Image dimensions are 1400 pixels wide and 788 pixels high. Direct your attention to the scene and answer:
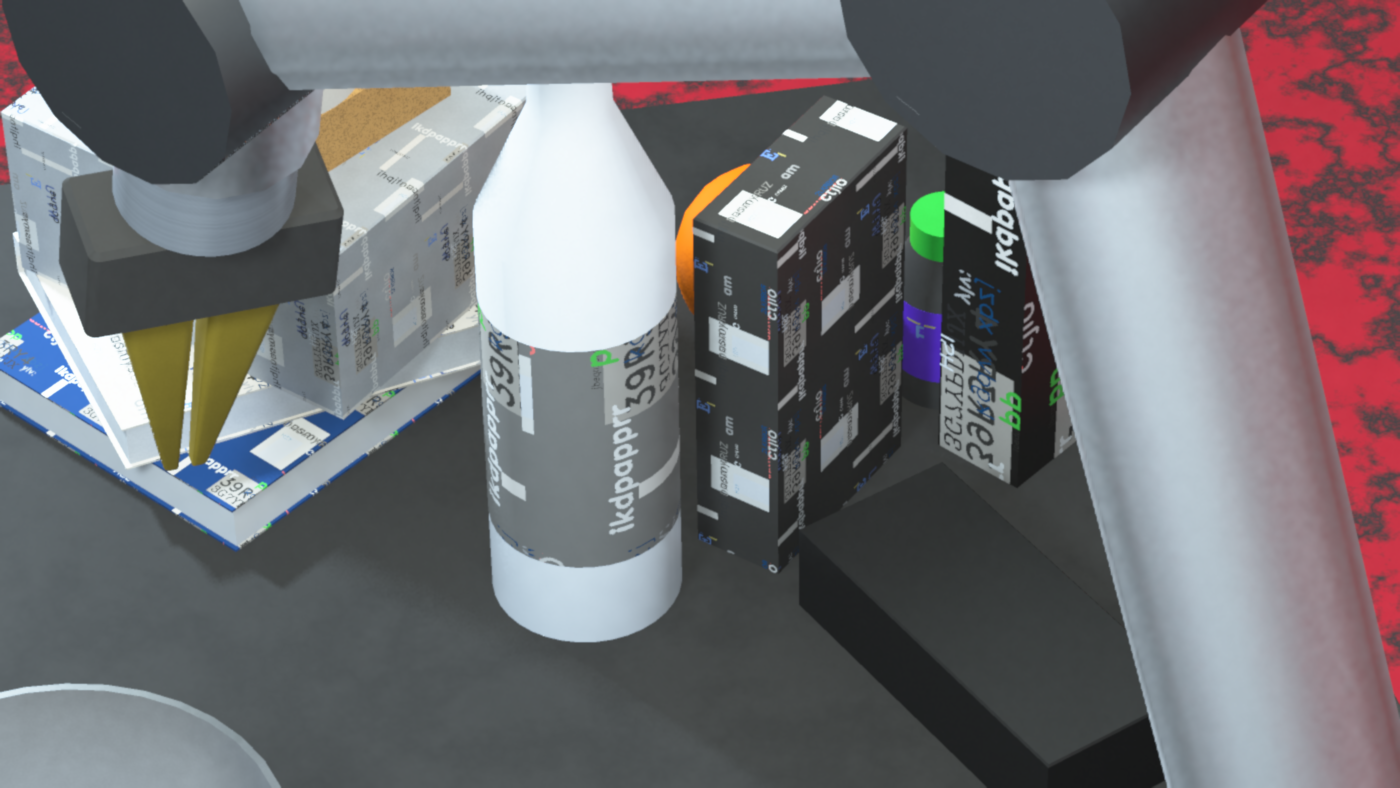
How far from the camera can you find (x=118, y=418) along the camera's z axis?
194.9 cm

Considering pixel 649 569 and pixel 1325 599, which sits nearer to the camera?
pixel 1325 599

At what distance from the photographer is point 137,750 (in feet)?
5.82

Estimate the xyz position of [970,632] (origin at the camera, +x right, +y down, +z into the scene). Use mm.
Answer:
(103, 91, 1852)

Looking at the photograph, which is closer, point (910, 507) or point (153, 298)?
point (153, 298)

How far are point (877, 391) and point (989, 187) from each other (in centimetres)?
11.1

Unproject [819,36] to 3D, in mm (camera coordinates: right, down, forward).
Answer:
(36, -108, 1461)

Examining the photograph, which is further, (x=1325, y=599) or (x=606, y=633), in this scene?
(x=606, y=633)

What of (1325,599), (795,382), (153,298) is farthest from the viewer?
(795,382)

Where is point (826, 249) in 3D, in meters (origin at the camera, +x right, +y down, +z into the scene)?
(0.049, -0.056, 1.866)

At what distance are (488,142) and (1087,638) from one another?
0.32m

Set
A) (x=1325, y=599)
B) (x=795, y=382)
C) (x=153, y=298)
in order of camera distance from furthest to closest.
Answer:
(x=795, y=382) > (x=153, y=298) > (x=1325, y=599)

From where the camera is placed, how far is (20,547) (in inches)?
77.05

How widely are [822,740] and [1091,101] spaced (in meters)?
0.53

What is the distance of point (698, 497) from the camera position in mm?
1940

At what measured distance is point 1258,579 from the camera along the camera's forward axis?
1497mm

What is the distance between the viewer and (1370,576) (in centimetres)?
295.7

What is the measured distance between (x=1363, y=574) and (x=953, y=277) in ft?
1.39

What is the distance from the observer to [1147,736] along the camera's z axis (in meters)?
1.82

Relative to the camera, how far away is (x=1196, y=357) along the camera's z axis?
1458 millimetres

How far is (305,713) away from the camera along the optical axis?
74.11 inches

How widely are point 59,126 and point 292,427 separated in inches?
6.07

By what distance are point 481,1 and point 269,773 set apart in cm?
33.0
